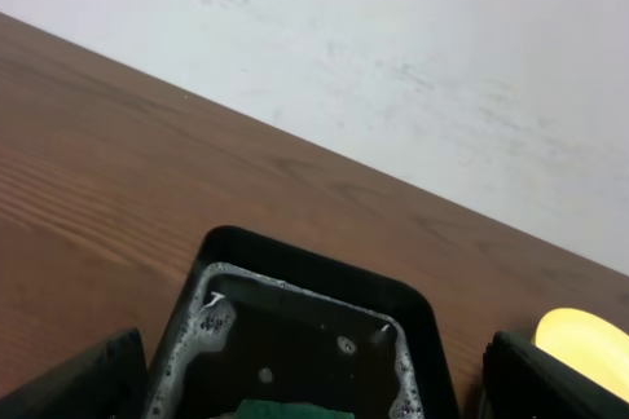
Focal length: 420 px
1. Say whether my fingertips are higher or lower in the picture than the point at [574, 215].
lower
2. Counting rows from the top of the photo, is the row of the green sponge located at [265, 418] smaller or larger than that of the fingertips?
larger
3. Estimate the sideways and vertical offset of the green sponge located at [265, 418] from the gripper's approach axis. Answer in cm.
left 2.6 centimeters, down 13.0 centimeters
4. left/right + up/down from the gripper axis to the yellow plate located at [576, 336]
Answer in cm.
right 25.1 centimeters, down 22.0 centimeters
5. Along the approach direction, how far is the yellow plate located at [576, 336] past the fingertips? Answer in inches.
9.2 inches
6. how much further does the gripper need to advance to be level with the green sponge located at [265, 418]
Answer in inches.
3.2 inches
